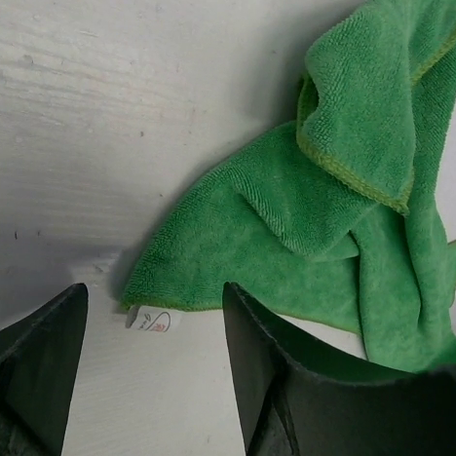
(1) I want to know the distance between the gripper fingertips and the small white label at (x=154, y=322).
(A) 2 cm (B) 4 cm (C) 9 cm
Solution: (B) 4 cm
